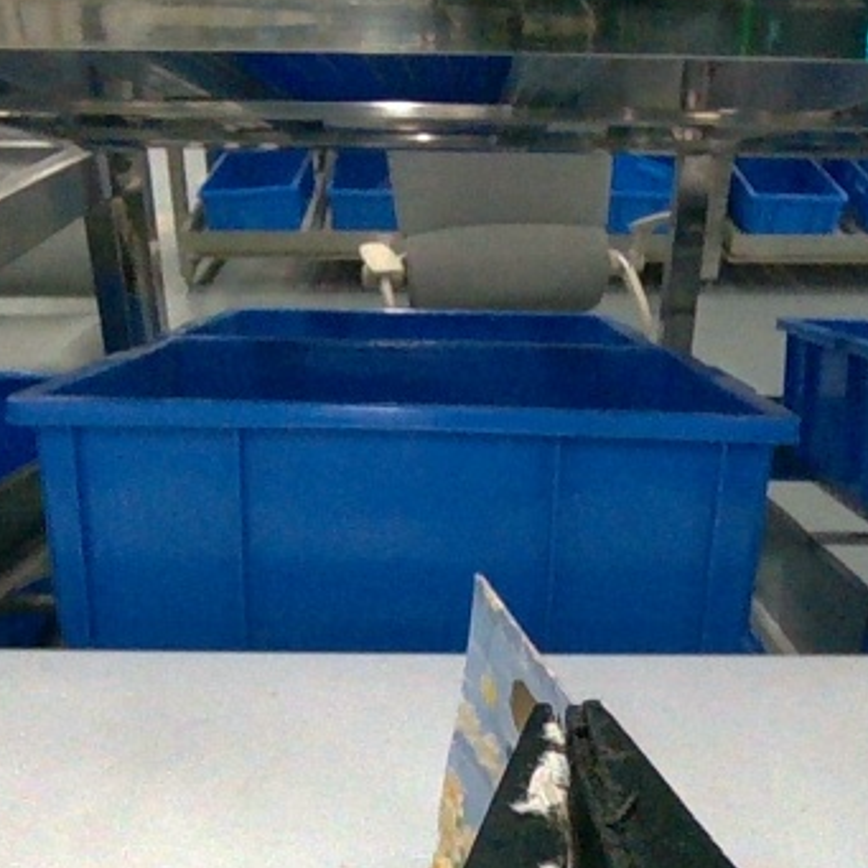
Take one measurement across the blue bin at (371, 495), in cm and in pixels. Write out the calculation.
Real span ≈ 43.4 cm
Edges: (45, 491), (766, 501)
Span in the image = √((766 - 45)² + (501 - 491)²) = 721 px
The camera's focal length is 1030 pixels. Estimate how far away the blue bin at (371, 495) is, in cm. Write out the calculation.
Depth = focal length · real span / span in the image = 1030 · 43.4 / 721 = 62.0 cm
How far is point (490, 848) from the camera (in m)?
0.08
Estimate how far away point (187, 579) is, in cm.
63.0
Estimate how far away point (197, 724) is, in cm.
52.3
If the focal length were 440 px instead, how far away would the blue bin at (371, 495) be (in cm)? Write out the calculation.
Depth = focal length · real span / span in the image = 440 · 43.4 / 721 = 26.5 cm
